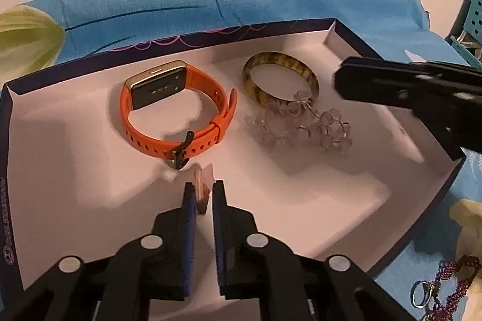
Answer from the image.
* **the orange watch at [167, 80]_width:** 67 mm
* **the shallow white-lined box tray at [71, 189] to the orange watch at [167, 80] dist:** 90 mm
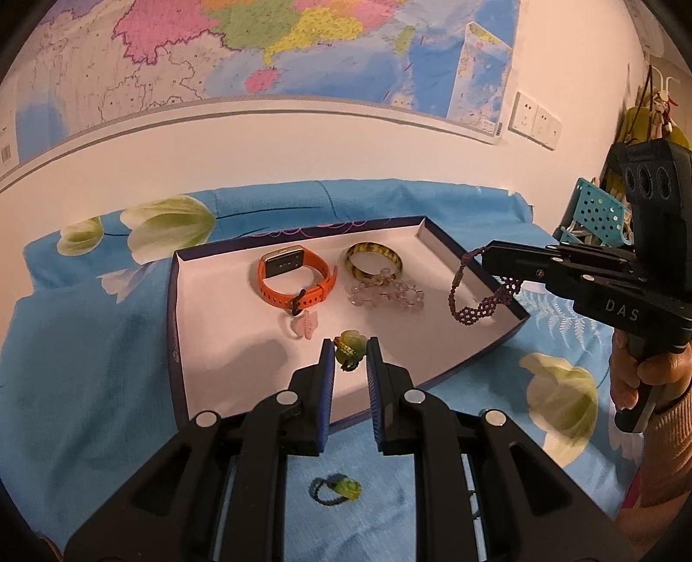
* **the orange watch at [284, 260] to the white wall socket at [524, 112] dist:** 545 mm
